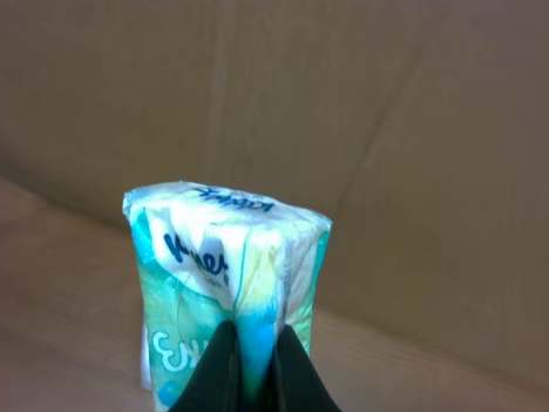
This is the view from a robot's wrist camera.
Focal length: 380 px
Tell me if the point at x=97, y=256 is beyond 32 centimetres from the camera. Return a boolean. true
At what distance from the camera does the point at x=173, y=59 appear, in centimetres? approximately 31.9 centimetres
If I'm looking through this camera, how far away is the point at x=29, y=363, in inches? approximately 15.3 inches
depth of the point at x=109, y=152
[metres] approximately 0.433 metres
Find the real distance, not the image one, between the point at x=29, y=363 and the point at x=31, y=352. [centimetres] approximately 1.1 centimetres
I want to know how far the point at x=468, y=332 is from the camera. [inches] approximately 17.4 inches
